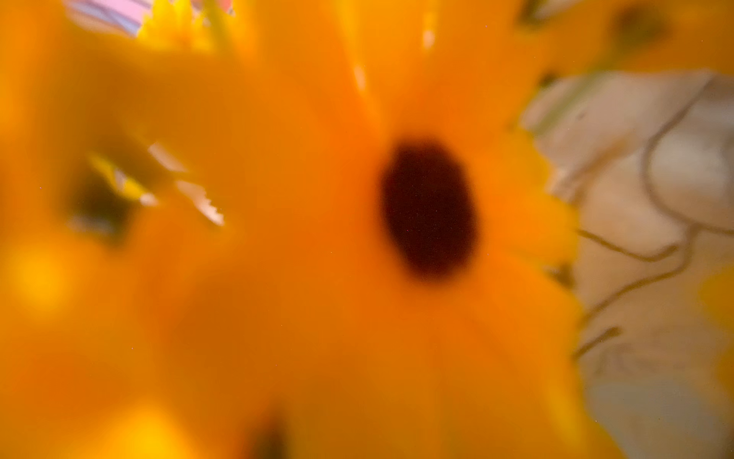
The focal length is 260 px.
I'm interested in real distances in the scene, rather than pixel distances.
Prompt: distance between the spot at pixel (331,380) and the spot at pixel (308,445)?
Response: 0.019 metres

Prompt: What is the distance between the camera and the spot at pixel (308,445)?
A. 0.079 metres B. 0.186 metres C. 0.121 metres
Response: A

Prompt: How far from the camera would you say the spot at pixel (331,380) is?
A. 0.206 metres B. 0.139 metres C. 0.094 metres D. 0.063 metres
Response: C

